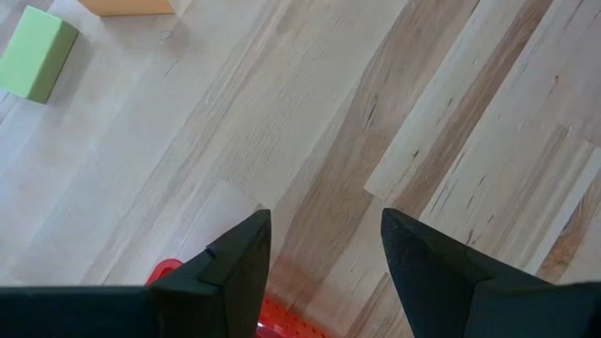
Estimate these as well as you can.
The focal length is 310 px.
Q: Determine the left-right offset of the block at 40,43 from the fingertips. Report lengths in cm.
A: 19.4 centimetres to the left
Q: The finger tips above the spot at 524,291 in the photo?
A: yes
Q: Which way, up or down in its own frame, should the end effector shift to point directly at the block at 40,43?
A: up
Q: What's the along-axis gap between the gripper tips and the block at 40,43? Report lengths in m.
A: 0.132 metres
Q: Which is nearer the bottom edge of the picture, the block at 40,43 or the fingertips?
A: the fingertips
